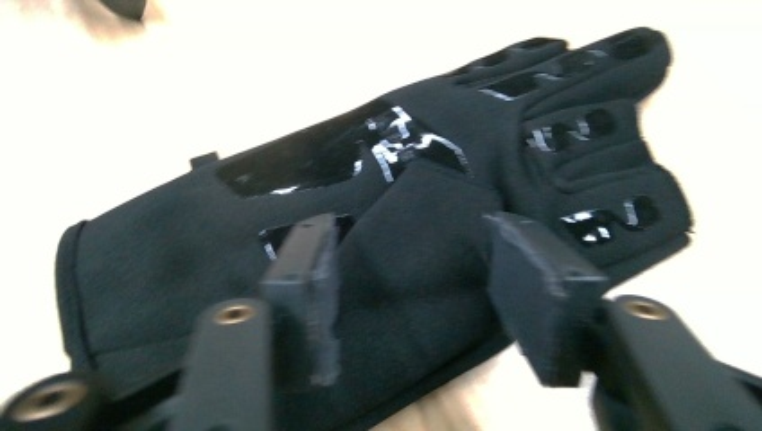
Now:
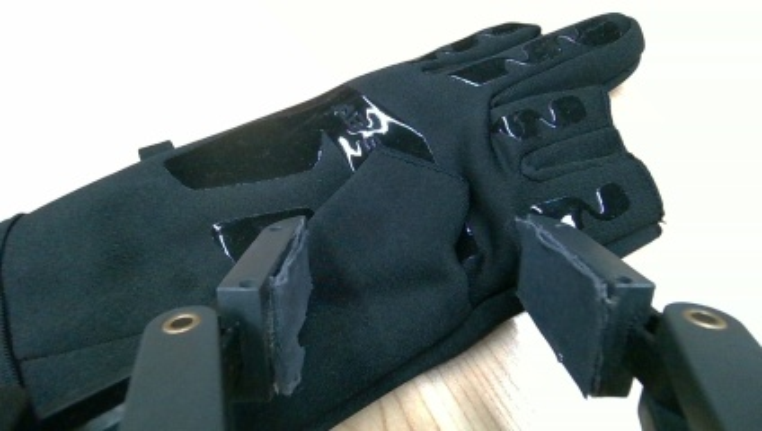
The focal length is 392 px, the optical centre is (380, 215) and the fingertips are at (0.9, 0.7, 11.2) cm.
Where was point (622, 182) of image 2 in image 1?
[652, 193]
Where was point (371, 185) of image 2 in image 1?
[408, 196]
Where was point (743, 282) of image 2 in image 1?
out of view
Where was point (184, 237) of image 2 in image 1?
[234, 243]
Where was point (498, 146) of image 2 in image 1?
[530, 159]
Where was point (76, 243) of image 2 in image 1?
[139, 247]
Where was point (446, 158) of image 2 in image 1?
[480, 171]
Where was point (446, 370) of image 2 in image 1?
[485, 372]
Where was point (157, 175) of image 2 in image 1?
[208, 183]
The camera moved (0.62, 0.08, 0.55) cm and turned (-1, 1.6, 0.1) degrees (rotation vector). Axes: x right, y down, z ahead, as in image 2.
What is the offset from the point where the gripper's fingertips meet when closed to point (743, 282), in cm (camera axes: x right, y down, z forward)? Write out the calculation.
Match in image 1: out of view, so can't triangulate
Depth by eye ≈ 14.2 cm
Right of the camera ≈ 13.3 cm
Down from the camera ≈ 2.5 cm
Offset = (right, down, depth) − fingertips = (13.3, 2.5, 14.2) − (0.9, 0.7, 11.2) = (12.4, 1.8, 3.0) cm
Would closing now pinch that exact spot? no
